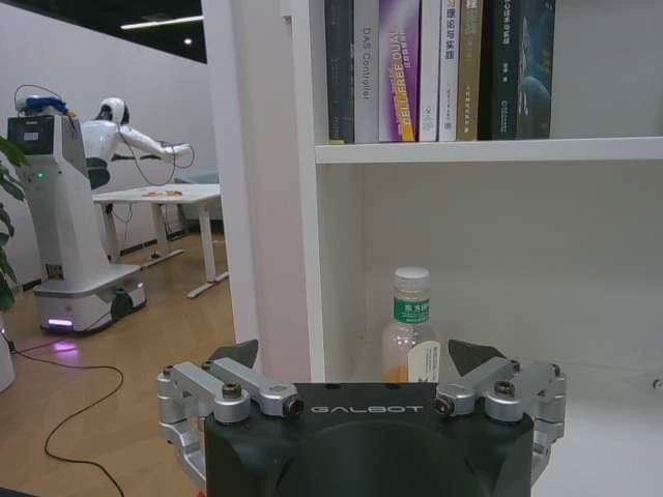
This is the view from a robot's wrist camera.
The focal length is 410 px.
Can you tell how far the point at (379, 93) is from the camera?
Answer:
Approx. 42.2 cm
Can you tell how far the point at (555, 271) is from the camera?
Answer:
Approx. 56.8 cm
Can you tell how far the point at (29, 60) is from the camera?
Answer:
Approx. 293.3 cm
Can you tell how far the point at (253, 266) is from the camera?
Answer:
Approx. 69.7 cm
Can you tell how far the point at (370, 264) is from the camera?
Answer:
Approx. 64.3 cm
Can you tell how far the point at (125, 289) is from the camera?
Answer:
Approx. 250.1 cm
